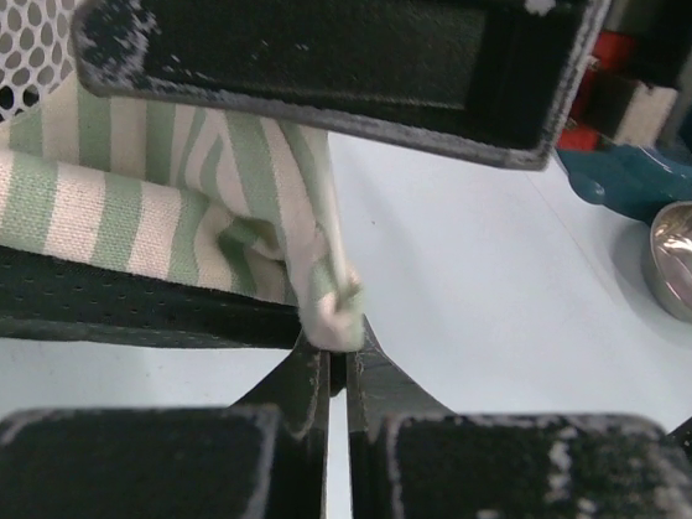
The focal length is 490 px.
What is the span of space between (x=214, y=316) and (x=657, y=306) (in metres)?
0.398

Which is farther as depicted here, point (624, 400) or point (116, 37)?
point (624, 400)

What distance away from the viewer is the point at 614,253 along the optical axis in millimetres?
414

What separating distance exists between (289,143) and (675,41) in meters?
0.078

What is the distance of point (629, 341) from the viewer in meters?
0.379

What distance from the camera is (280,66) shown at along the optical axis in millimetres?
86

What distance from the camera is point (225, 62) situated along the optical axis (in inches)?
3.36

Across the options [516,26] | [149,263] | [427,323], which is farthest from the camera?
[427,323]

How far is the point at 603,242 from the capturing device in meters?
0.416

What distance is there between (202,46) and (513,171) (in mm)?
388

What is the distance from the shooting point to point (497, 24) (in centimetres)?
8.3

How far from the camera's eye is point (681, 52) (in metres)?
0.082

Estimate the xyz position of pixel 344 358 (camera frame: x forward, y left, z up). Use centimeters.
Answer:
(10.6, 0.0, -2.2)

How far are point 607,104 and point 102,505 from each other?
98mm

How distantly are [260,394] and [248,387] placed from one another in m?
0.232

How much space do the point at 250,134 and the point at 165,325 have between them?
0.057 meters

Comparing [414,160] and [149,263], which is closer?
[149,263]

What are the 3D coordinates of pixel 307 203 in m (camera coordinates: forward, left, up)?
(0.118, 0.009, 0.013)

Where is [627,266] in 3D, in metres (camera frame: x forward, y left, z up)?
(0.410, -0.241, -0.006)

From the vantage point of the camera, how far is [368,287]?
35.1 centimetres

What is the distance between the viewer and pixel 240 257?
142mm

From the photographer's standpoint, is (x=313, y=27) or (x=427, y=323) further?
(x=427, y=323)

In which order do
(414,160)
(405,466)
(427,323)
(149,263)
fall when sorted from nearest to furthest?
1. (405,466)
2. (149,263)
3. (427,323)
4. (414,160)
